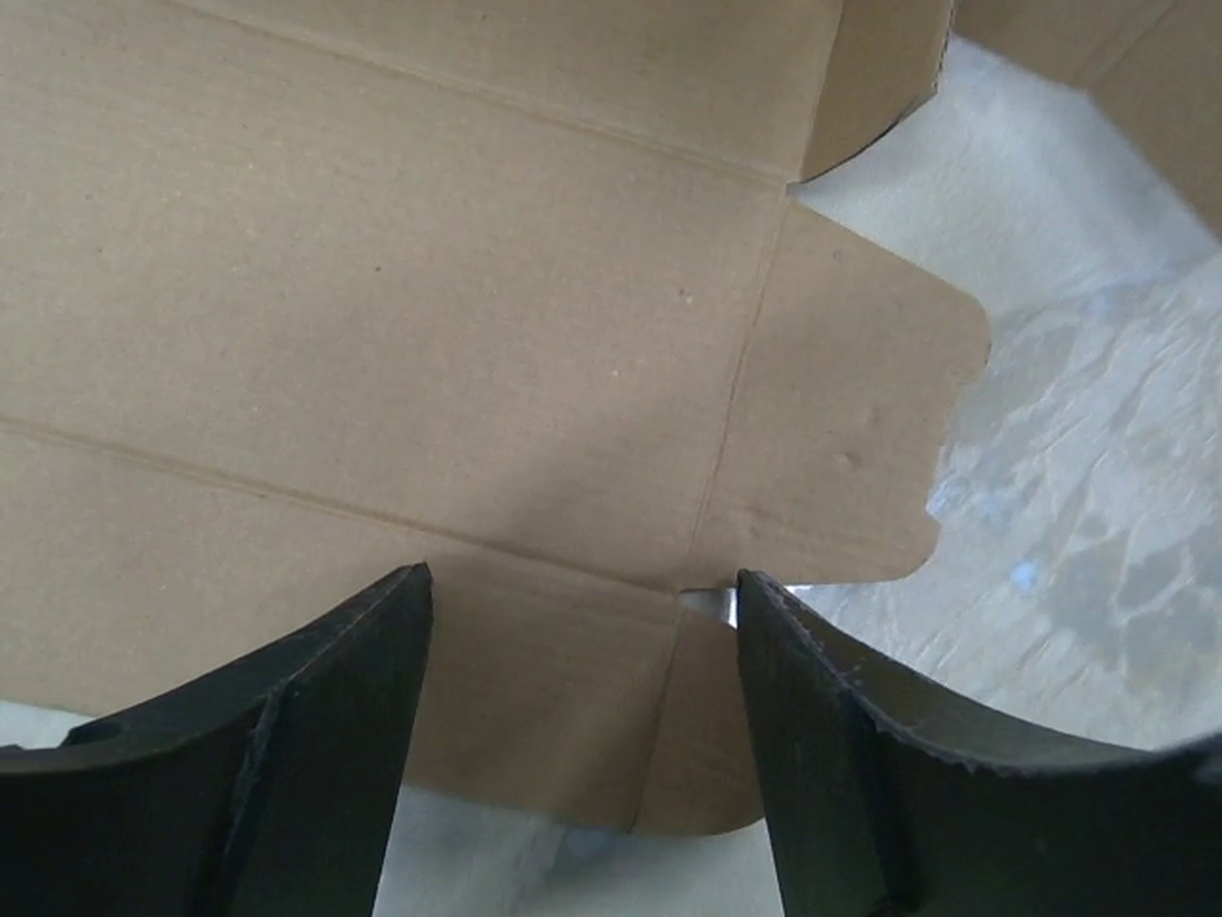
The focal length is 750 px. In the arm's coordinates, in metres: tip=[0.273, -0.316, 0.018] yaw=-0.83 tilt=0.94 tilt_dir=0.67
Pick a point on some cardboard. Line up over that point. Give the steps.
Cardboard: pixel (455, 285)
Going straight down, the gripper lands at: (580, 585)
Offset right in the image ≈ -0.028 m
Offset up in the image ≈ 0.062 m
Image right, in the arm's axes = (cos(yaw), sin(yaw)) = (cos(-0.83), sin(-0.83)) = (0.675, -0.738)
Image up, in the arm's axes = (-sin(yaw), cos(yaw)) = (0.738, 0.675)
Move = offset right × image right + offset up × image up = -0.028 × (0.675, -0.738) + 0.062 × (0.738, 0.675) = (0.027, 0.063) m
Goal = tip + move = (0.273, -0.316) + (0.027, 0.063) = (0.300, -0.253) m
Length of the move = √(0.027² + 0.063²) = 0.069 m
Lined up to begin with (within 0.02 m)? 0.069 ≥ 0.02, so no
